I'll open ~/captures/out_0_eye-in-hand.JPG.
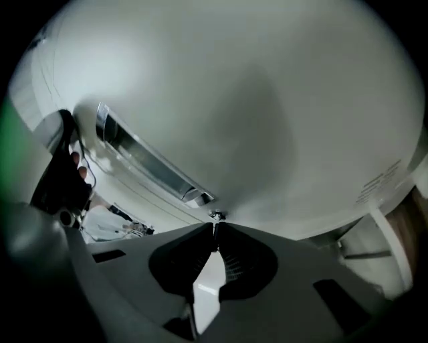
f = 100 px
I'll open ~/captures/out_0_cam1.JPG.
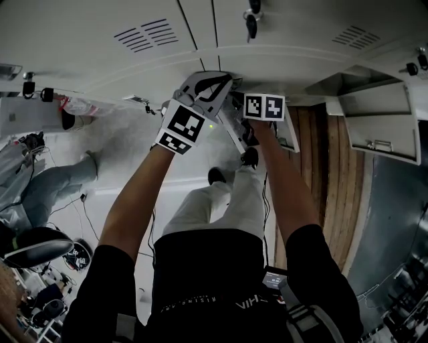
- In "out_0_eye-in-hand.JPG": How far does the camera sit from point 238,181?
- 73 millimetres
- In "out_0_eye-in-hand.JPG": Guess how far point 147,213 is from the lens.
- 183 millimetres
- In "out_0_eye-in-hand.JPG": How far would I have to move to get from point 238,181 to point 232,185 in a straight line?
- 6 millimetres
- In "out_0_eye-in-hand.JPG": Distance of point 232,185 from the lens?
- 77 millimetres
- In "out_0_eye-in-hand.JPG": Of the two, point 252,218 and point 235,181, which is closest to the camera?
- point 235,181
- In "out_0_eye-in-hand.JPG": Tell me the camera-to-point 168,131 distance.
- 54 millimetres
